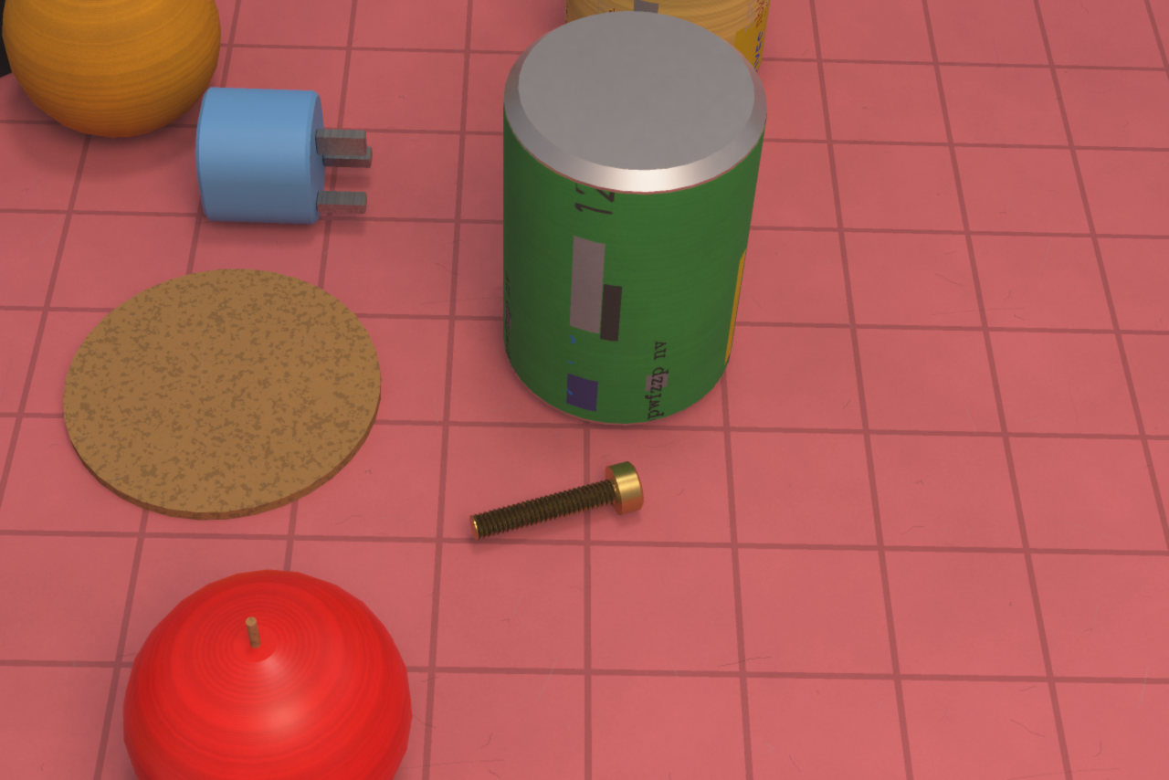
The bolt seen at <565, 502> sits 54.0 cm from the camera.
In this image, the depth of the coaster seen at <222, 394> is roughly 57.0 cm.
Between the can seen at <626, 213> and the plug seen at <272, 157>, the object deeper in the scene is the plug.
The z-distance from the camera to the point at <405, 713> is 46.1 cm.
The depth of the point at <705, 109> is 50.4 cm.
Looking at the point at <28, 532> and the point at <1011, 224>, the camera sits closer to the point at <28, 532>.
